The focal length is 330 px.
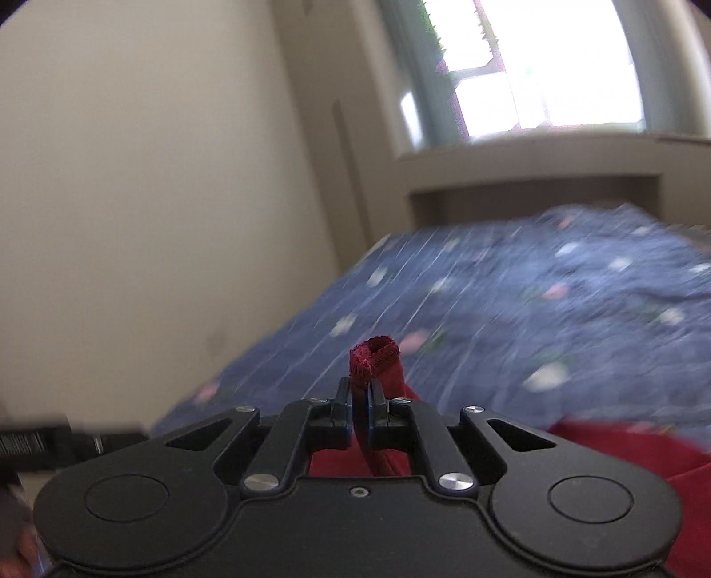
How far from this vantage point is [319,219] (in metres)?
1.94

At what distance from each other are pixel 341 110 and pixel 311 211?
617mm

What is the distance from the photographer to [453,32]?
5.148ft

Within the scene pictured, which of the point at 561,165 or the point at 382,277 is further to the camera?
the point at 561,165

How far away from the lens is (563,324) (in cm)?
43.5

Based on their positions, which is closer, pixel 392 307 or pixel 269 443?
pixel 269 443

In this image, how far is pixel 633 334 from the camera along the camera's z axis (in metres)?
0.34

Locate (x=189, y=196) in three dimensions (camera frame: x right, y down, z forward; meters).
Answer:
(-0.717, -0.462, 1.216)

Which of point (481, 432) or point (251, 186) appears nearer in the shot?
point (481, 432)

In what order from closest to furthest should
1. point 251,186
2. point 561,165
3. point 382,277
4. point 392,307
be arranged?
point 392,307, point 382,277, point 561,165, point 251,186

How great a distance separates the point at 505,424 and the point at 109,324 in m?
1.26

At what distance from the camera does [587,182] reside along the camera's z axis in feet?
4.14

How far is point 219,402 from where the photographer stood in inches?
18.56

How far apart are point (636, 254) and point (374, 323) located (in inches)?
23.85

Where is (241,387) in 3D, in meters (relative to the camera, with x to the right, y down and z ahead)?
(-0.190, 0.130, 0.499)

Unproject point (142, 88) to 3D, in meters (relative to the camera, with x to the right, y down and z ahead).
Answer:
(-0.903, -0.905, 0.932)

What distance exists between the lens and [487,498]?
52 millimetres

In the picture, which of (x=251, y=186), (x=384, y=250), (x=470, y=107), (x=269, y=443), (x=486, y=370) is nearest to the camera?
(x=269, y=443)

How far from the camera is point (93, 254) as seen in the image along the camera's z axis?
0.87 metres

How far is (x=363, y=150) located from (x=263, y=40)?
3.211 ft

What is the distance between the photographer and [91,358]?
0.87m

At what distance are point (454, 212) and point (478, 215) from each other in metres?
0.14

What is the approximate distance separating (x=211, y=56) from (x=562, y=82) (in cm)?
194.9
